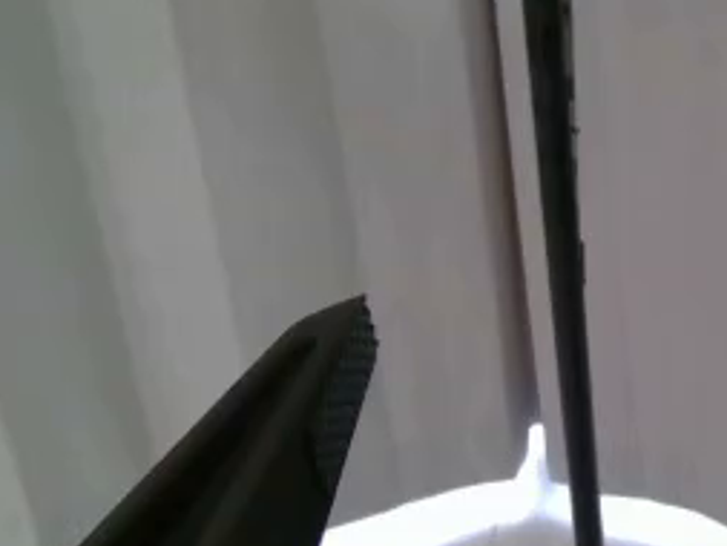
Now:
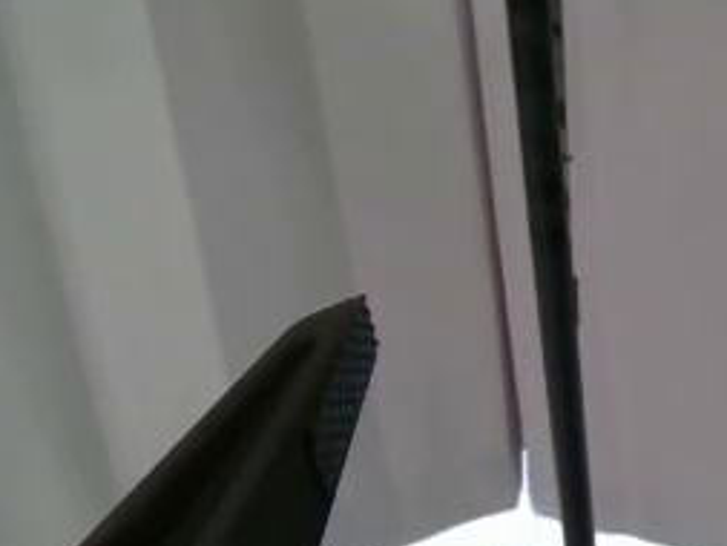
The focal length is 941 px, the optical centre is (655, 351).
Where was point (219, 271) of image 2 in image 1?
[253, 241]
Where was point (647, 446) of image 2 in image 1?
[652, 413]
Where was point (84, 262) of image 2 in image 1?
[129, 231]
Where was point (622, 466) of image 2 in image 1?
[635, 429]
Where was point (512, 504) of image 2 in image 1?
[524, 469]
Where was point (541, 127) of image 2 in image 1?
[559, 94]
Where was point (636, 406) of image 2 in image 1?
[642, 374]
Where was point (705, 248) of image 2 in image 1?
[707, 223]
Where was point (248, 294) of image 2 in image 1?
[279, 263]
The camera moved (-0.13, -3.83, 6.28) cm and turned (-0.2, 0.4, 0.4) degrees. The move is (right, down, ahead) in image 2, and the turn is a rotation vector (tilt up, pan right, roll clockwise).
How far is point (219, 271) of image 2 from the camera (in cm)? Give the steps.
In image 1: (253, 241)
Lens distortion: small
Corrected for the turn = (253, 241) rotated by (0.2, -0.4, -0.4) degrees = (244, 240)
Shift in y = 240 - 271 = -31 px
Pixels from centre = 240 - 351 = -111 px
Depth = (focal length * move down - pixels from centre * move ahead) / shift = (941 * (-3.83) - (-111) * 6.28) / (-31) = (-3604.03 - (-697.08)) / (-31) = -2906.95 / (-31) = 93.8 cm
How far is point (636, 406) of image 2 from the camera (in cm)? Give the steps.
In image 1: (642, 374)
Lens distortion: small
Corrected for the turn = (642, 374) rotated by (0.2, -0.4, -0.4) degrees = (636, 371)
Shift in y = 371 - 406 = -35 px
Pixels from centre = 371 - 351 = 20 px
Depth = (focal length * move down - pixels from centre * move ahead) / shift = (941 * (-3.83) - 20 * 6.28) / (-35) = (-3604.03 - 125.6) / (-35) = -3729.63 / (-35) = 106.6 cm
